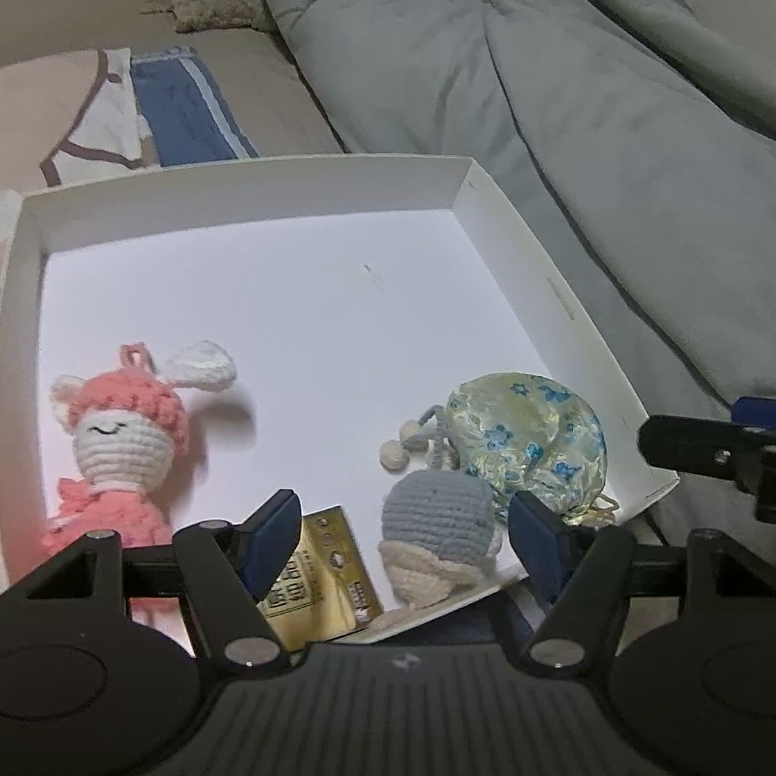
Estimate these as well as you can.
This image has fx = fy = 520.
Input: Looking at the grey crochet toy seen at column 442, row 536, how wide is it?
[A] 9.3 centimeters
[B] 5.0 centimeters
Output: B
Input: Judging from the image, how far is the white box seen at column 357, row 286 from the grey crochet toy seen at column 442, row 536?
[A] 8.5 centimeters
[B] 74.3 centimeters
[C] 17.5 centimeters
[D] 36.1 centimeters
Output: C
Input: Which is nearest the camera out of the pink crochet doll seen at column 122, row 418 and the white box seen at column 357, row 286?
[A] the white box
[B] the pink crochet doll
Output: B
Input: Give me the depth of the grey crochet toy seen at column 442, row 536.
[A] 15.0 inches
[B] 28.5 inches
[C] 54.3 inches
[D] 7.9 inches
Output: D
